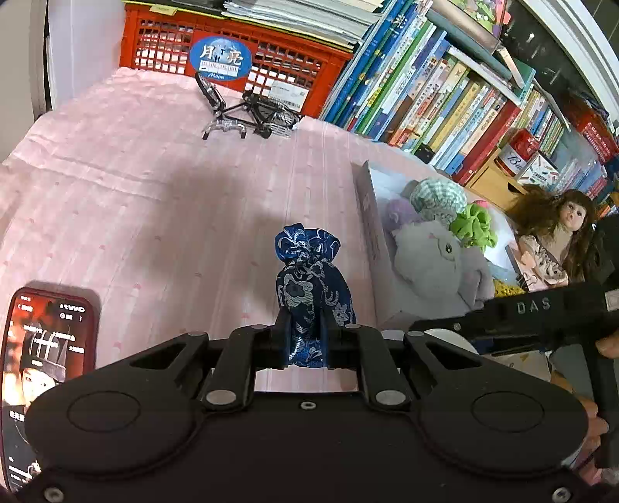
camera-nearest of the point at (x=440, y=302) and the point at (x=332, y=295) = The point at (x=332, y=295).
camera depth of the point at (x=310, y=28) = 12.8 inches.
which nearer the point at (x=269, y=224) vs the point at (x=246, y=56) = The point at (x=269, y=224).
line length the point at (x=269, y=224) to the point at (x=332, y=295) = 5.5 inches.
